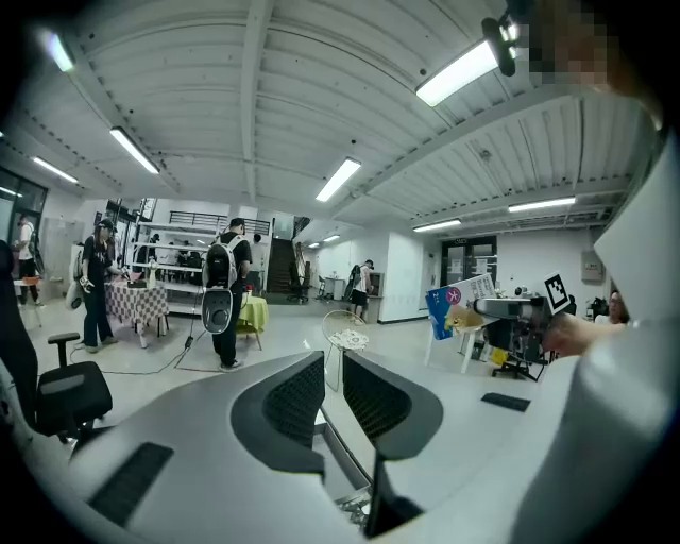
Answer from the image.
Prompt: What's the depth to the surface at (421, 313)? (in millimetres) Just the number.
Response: 4501

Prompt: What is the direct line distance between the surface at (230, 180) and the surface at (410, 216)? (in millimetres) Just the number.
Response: 4270

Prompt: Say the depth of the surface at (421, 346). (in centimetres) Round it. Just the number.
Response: 256

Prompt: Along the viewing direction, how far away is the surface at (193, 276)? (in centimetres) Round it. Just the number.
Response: 327

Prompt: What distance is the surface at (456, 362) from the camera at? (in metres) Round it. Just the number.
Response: 1.92

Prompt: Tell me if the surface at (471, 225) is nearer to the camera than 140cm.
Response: no

